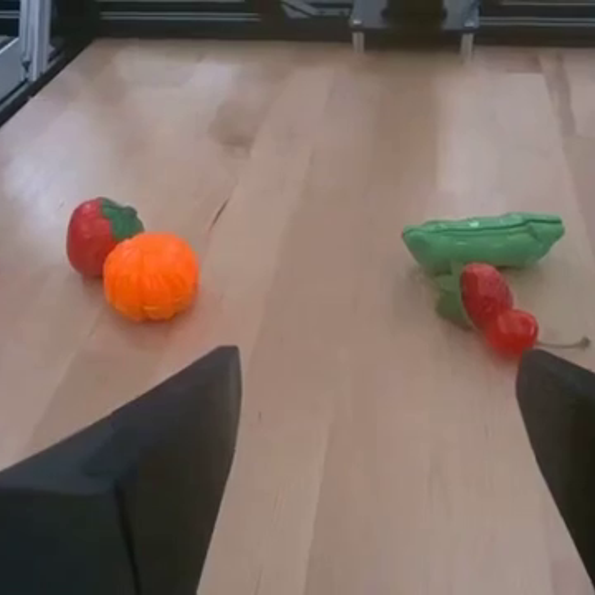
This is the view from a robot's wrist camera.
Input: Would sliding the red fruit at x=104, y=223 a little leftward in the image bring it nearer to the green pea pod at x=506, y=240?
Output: No
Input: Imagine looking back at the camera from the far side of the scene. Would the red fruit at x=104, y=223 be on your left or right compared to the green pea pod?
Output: Right
